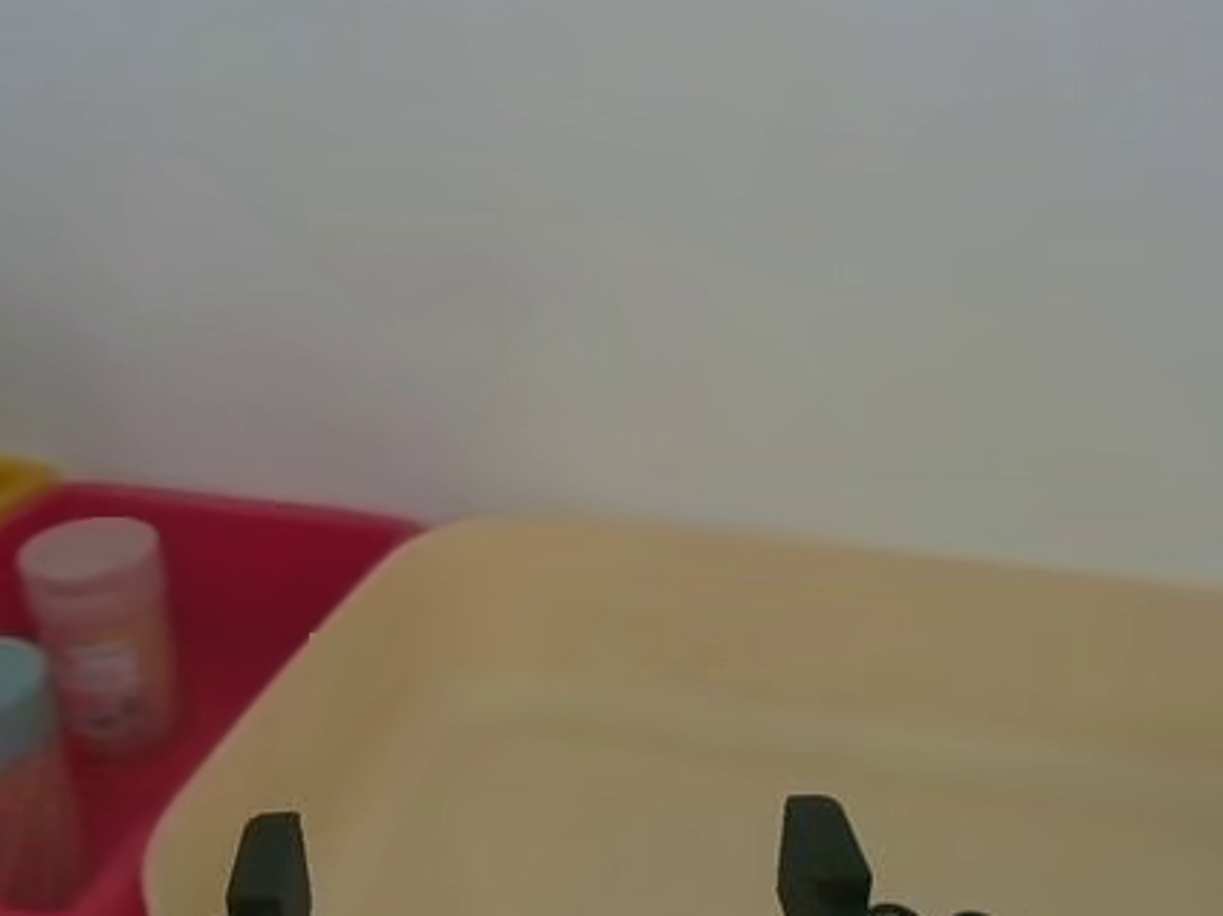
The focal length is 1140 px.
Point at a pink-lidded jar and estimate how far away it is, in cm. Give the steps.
Pixel: (93, 573)
Endpoints: (82, 522), (128, 751)
Apparent span = √((128 − 82)² + (751 − 522)²) = 234 px
Physical span ≈ 8.8 cm
Distance = focal length × physical span ÷ apparent span = 1140 × 8.8 ÷ 234 = 42.9 cm
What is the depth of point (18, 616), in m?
0.475
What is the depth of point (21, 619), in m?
0.476
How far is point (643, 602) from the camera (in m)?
0.439
